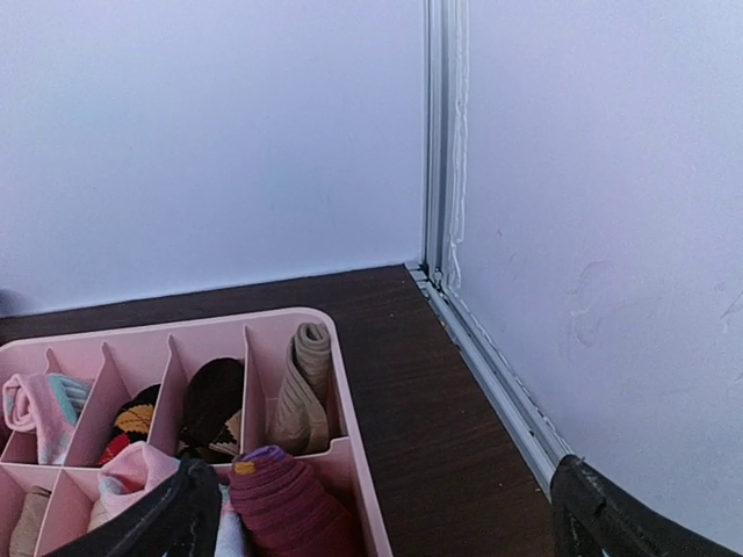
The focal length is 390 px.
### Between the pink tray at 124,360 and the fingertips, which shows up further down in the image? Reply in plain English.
The fingertips are further down in the image.

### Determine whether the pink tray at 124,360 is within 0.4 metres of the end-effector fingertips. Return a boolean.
true

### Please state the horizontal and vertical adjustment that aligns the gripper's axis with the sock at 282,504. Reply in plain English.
Before approaching the sock at 282,504, the arm must first move 0.043 metres left and 0.064 metres down.

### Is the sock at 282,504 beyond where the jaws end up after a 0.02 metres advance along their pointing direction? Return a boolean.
true

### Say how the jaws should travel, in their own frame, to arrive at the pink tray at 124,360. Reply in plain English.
In the end effector's own frame, reaching the pink tray at 124,360 takes a move of 0.201 metres left, 0.079 metres down and 0.150 metres forward.

